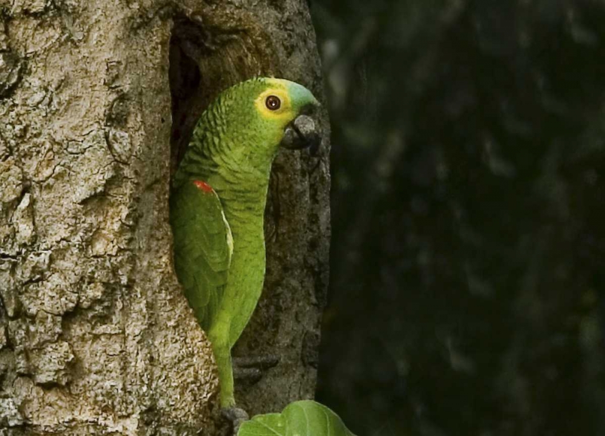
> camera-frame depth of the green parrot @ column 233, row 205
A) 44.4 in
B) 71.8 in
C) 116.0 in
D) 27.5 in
A
